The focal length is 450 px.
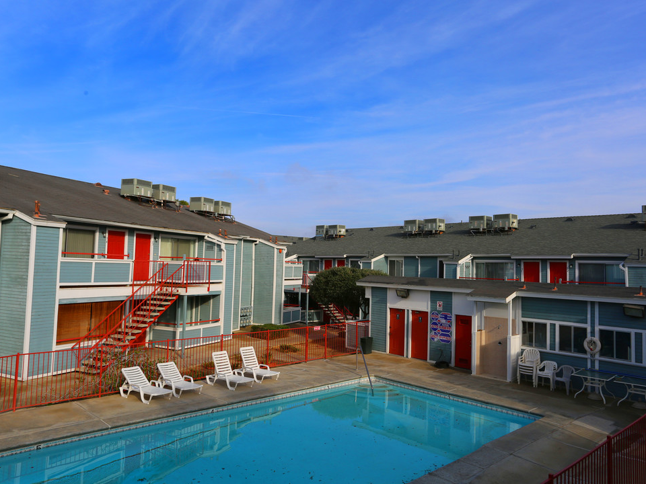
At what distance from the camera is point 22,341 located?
52.3 feet

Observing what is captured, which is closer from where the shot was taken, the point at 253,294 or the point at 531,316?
the point at 531,316

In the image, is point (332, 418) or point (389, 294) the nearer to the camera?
point (332, 418)

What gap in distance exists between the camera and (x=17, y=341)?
16.0 metres

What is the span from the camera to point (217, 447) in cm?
1154

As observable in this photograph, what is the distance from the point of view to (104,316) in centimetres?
1999

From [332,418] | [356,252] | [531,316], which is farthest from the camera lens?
[356,252]

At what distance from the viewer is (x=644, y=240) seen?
25840 millimetres

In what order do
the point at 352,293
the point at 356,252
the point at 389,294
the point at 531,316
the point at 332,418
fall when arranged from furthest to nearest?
the point at 356,252
the point at 352,293
the point at 389,294
the point at 531,316
the point at 332,418

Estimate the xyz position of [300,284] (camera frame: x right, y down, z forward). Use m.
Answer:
(-1.68, 3.16, 33.52)

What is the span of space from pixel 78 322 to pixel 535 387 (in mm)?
18352

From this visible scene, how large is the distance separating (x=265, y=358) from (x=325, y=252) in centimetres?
2267

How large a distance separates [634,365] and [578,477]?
980 centimetres

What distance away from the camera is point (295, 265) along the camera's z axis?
109 ft

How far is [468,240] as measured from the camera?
1361 inches

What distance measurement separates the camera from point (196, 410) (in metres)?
13.3

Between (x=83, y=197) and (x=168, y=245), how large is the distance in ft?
14.7

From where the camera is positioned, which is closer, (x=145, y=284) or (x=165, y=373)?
(x=165, y=373)

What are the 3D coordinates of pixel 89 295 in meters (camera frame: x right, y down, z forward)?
(-9.36, 2.15, 18.17)

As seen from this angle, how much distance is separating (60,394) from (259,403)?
6.06m

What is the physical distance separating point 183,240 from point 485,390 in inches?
647

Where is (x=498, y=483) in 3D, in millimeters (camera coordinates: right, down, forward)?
(3594, 4939, 9023)

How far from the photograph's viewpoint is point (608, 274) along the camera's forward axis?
26.0 meters
